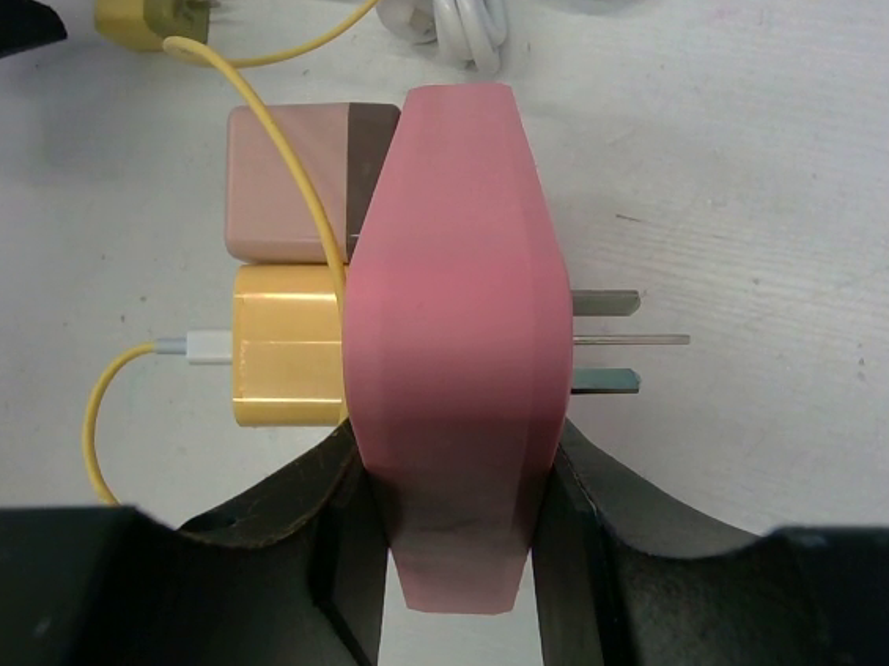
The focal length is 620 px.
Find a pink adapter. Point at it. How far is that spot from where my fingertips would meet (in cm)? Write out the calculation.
Where the fingertips would meet: pixel (460, 407), depth ≈ 14.9 cm
Pink adapter: pixel (458, 307), depth ≈ 8.2 cm
Ahead = object depth − fingertip depth = 8.2 − 14.9 = -6.7 cm
Right of the fingertips ≈ 0.0 cm
Down from the fingertips ≈ -2.1 cm
Straight-line distance = √(ahead² + right² + down²) = √((-6.7)² + 0.0² + (-2.1)²) = 7.0 cm
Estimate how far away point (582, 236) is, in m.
0.243
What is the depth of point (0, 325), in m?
0.326
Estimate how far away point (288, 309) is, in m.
0.152
